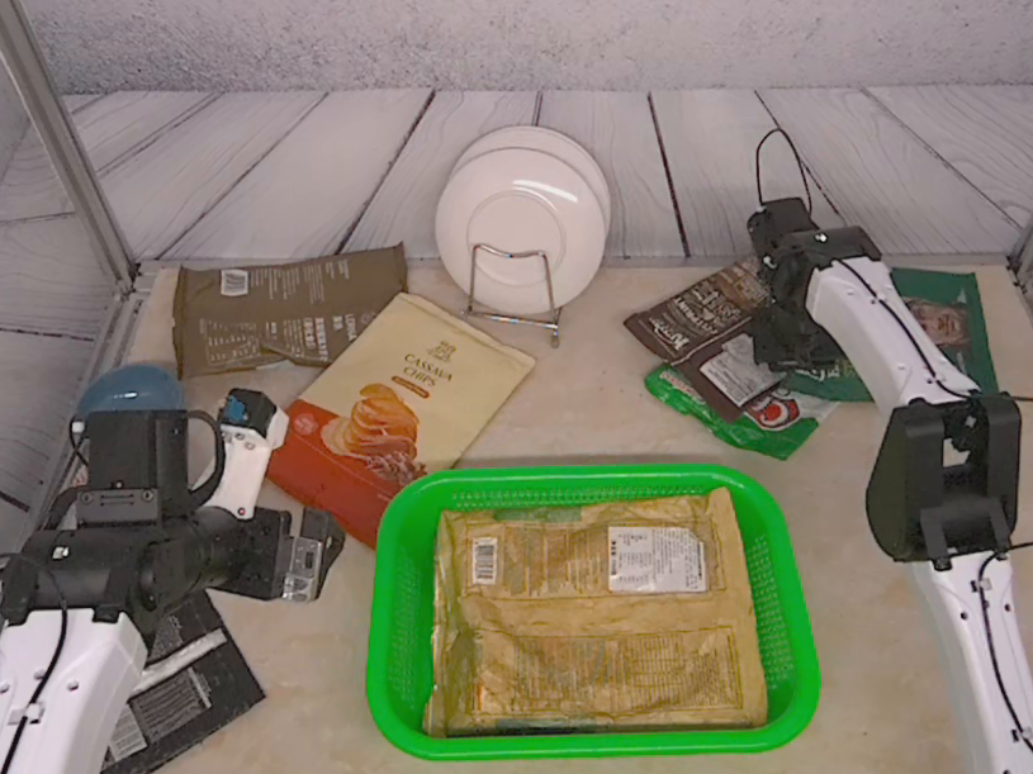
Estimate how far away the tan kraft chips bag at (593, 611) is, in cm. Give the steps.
Edge pixels: (431, 616), (755, 606)
Actual size ≈ 29.8 cm
Apparent size = √((755 − 431)² + (616 − 606)²) = 324 px
Focal length ≈ 960 px
Distance = focal length × actual size / apparent size = 960 × 29.8 / 324 = 88.3 cm
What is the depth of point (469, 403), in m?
1.090
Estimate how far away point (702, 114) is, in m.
1.097
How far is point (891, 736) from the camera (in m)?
0.860
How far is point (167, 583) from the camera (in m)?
0.566
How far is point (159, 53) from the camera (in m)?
1.043
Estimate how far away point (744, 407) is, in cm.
106.8
